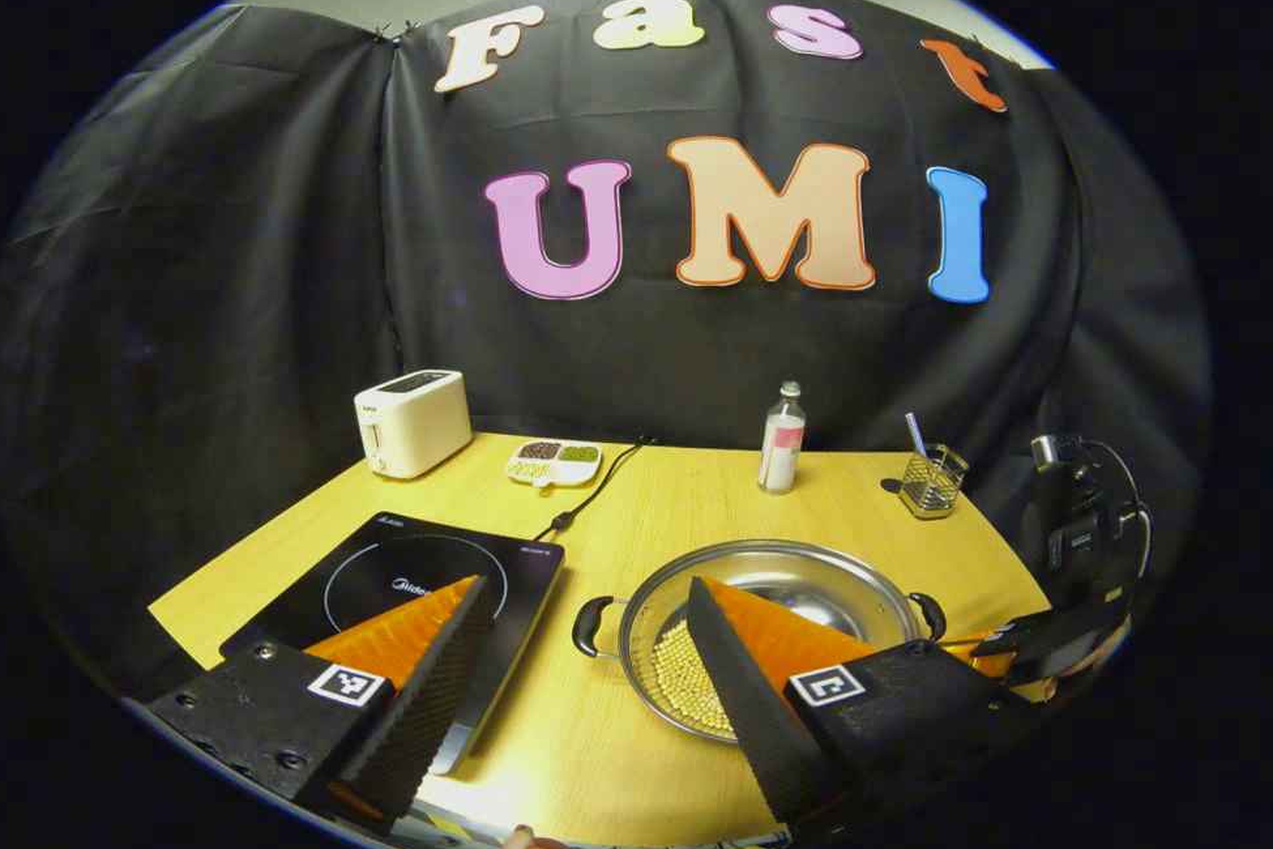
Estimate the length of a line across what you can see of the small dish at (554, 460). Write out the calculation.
Real span ≈ 16.2 cm
Opposite edges: (509, 460), (600, 468)
Span in the image = √((600 - 509)² + (468 - 460)²) = 91 px
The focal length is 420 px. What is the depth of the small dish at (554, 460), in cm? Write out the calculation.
Depth = focal length × real span / span in the image = 420 × 16.2 / 91 = 74.8 cm
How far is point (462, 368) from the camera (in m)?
0.917
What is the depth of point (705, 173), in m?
0.604
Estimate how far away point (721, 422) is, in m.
0.772
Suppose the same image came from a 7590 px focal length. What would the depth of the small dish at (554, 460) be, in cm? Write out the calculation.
Depth = focal length × real span / span in the image = 7590 × 16.2 / 91 = 1351.2 cm
